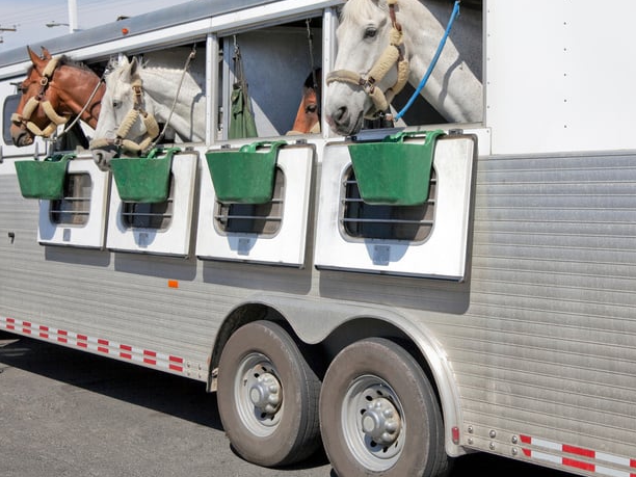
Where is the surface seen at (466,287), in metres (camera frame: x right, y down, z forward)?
(0.77, 0.25, 5.02)

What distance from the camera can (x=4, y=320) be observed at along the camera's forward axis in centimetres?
931

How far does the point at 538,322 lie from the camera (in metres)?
4.67

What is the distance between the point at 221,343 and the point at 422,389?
1.94 meters

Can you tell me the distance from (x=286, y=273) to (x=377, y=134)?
1153 mm

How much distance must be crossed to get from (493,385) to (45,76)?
5132 millimetres

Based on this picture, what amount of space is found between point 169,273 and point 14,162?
2659 mm

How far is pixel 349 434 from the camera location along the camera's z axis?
572cm

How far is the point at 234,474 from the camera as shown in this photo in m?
6.30

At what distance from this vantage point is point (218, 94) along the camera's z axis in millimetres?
6958

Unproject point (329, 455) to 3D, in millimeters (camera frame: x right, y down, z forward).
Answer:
(74, 1287, 5829)

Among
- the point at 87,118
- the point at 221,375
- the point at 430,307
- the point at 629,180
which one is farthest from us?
the point at 87,118

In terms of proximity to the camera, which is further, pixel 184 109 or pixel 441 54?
pixel 184 109

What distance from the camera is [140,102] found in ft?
24.5

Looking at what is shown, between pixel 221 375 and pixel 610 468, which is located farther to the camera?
pixel 221 375

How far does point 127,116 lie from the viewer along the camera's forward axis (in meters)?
7.43

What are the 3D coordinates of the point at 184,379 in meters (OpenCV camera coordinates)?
(-1.29, 1.36, 9.53)

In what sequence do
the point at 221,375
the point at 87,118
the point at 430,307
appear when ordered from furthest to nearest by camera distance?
the point at 87,118 > the point at 221,375 > the point at 430,307

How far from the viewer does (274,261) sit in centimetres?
605

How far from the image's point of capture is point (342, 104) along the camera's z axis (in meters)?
5.32

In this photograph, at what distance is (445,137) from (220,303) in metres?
2.24

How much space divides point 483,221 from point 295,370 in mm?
1695

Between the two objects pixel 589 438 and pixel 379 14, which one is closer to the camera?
pixel 589 438
